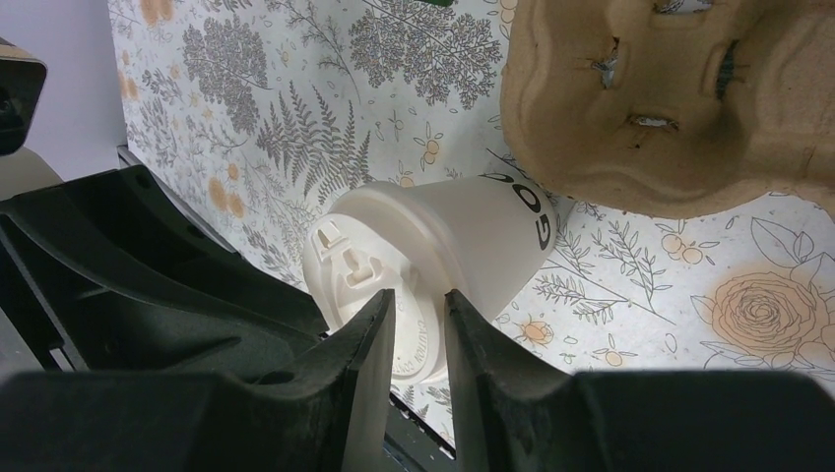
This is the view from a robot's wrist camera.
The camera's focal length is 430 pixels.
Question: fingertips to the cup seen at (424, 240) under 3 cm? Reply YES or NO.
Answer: YES

